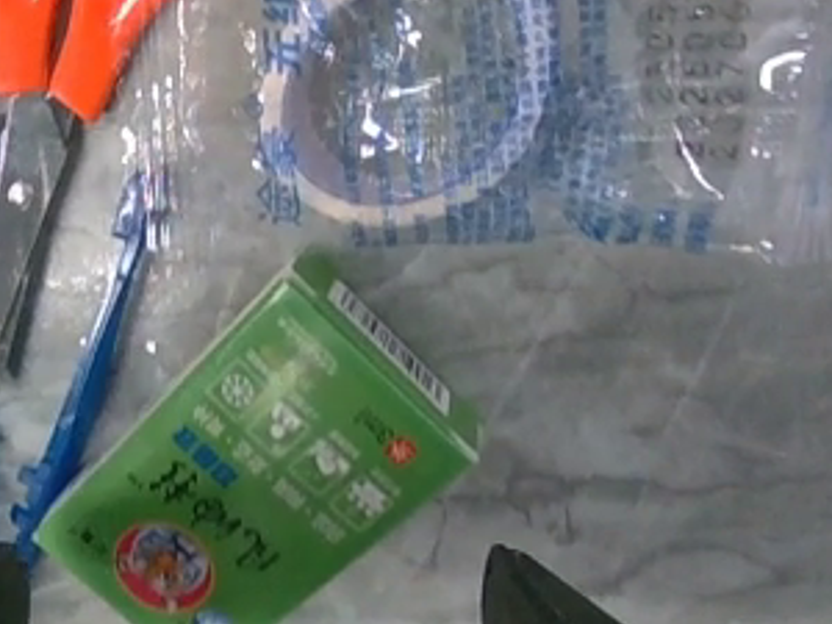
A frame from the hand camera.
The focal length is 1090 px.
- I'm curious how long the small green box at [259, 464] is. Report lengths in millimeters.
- close to 57 millimeters
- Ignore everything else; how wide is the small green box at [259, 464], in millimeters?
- 34 millimeters
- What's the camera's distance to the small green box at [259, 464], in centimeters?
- Roughly 14.8 centimeters from the viewpoint.
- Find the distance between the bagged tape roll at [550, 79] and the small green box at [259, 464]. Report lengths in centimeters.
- About 6.1 centimeters apart.
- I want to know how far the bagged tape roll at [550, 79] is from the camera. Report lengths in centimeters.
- The depth is 13.2 centimeters.
